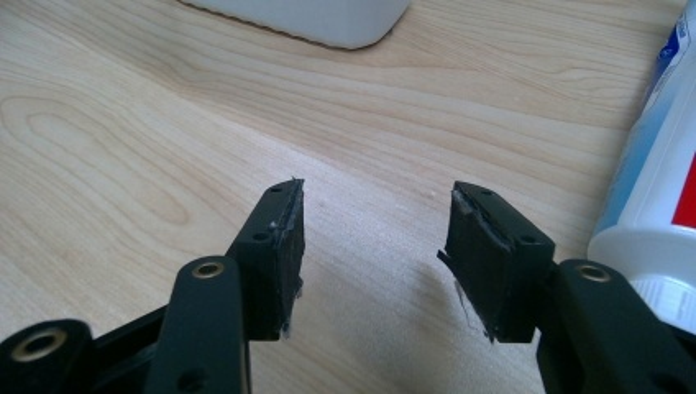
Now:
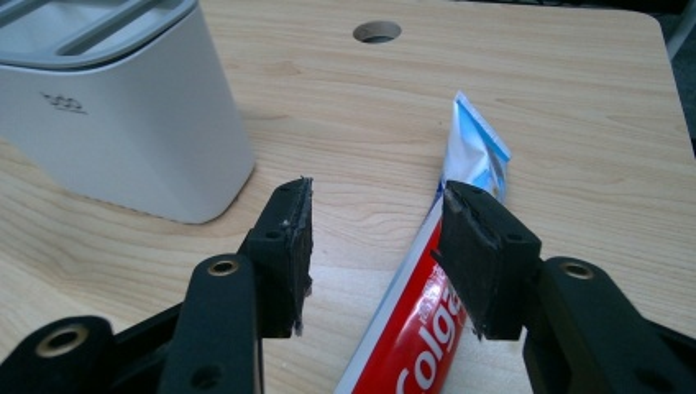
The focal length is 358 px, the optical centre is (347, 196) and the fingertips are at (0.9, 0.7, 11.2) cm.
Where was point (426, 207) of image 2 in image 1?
[642, 70]
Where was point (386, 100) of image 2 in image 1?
out of view
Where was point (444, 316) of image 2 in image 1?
out of view
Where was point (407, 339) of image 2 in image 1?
out of view
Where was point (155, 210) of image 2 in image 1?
[295, 30]
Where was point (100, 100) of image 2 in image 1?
out of view
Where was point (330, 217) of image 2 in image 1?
[515, 65]
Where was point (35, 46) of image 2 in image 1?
out of view
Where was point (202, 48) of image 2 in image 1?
out of view
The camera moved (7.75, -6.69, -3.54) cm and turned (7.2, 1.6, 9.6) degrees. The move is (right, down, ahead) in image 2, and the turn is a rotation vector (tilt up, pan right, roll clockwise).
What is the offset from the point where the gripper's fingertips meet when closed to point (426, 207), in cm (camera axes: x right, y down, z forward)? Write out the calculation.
Match in image 1: (642, 70)
Lens distortion: small
With the camera's turn undone = (642, 70) rotated by (-7.2, -1.6, -9.6) degrees = (594, 78)
Parallax in x = 594 - 426 = 168 px
Pixels from centre = 594 - 347 = 247 px
Depth = (focal length × move right - pixels from centre × move ahead) / parallax = (358 × 7.75 - 247 × (-3.54)) / 168 = (2774.5 - (-874.38)) / 168 = 3648.88 / 168 = 21.7 cm
Right of the camera = (x - centre x) × depth / focal length = (426 - 347) × 21.7 / 358 = 4.8 cm
Down from the camera = (y - centre y) × depth / focal length = (207 - 196) × 21.7 / 358 = 0.7 cm
Offset = (right, down, depth) - fingertips = (4.8, 0.7, 21.7) - (0.9, 0.7, 11.2) = (3.9, 0.0, 10.5) cm
Would closing now pinch that exact spot? no
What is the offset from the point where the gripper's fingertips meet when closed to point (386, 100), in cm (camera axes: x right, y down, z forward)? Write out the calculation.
Match in image 1: out of view, so can't triangulate
Estimated depth ≈ 28.8 cm
Right of the camera = (x - centre x) × depth / focal length = (386 - 347) × 28.8 / 358 = 3.1 cm
Down from the camera = (y - centre y) × depth / focal length = (100 - 196) × 28.8 / 358 = -7.7 cm
Offset = (right, down, depth) - fingertips = (3.1, -7.7, 28.8) - (0.9, 0.7, 11.2) = (2.2, -8.4, 17.6) cm
Would closing now pinch that exact spot? no
